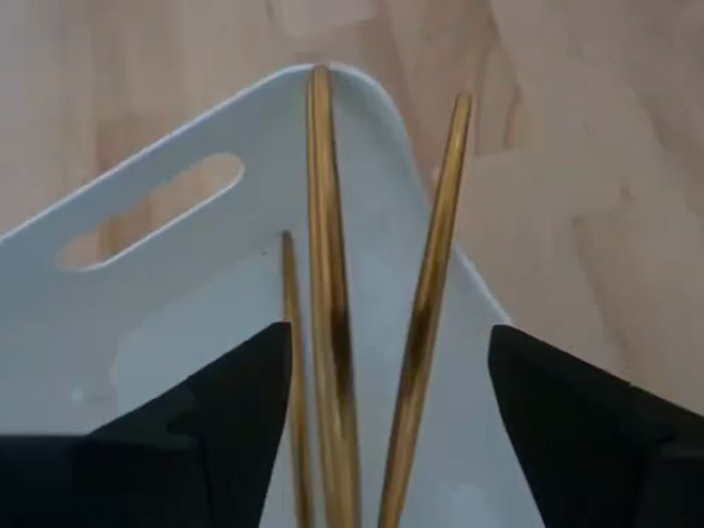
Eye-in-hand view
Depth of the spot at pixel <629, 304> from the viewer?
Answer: 180 millimetres
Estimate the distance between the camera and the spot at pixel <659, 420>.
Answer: 63 millimetres
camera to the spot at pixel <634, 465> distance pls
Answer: 60 millimetres
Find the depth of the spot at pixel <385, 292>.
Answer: 183 millimetres
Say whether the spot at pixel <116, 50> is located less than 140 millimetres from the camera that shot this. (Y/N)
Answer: N
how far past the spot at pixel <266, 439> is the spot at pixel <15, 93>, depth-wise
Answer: 138 millimetres
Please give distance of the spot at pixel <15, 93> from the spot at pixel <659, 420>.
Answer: 273 millimetres
